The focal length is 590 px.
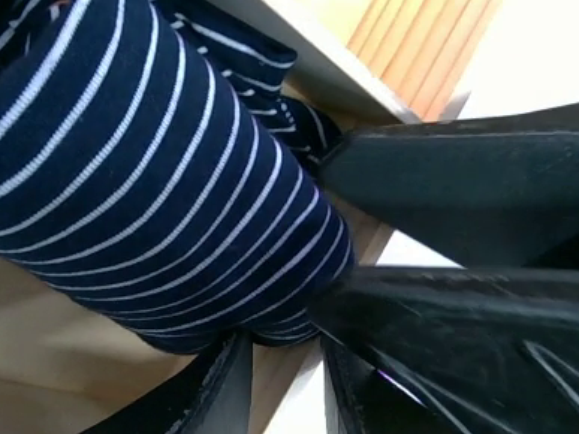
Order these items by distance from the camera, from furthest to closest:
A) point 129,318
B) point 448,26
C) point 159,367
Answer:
1. point 159,367
2. point 448,26
3. point 129,318

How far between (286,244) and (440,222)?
40mm

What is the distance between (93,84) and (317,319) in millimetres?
52

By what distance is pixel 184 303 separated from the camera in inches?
4.78

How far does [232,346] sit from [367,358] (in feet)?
0.100

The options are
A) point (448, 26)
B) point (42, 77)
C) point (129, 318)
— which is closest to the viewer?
point (42, 77)

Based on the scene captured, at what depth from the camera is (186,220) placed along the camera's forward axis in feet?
0.343

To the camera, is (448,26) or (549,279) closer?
(549,279)

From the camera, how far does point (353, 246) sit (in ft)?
0.505

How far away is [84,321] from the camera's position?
159mm

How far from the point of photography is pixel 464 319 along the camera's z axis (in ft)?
0.300

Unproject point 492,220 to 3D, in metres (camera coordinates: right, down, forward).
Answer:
(0.048, 0.001, 0.136)

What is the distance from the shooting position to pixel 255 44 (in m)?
0.122

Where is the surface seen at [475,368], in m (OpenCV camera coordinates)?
(0.032, 0.026, 0.098)

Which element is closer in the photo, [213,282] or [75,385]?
[213,282]

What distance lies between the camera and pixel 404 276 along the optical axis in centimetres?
9.8

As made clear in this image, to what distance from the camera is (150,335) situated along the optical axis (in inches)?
5.28

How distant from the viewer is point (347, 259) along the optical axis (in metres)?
0.140

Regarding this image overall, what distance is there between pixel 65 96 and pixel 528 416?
0.302 feet

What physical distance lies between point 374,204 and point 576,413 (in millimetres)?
62

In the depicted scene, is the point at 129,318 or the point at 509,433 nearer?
the point at 509,433

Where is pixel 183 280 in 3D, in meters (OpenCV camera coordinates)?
(-0.021, 0.013, 0.115)

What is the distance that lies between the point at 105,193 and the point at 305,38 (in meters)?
0.051
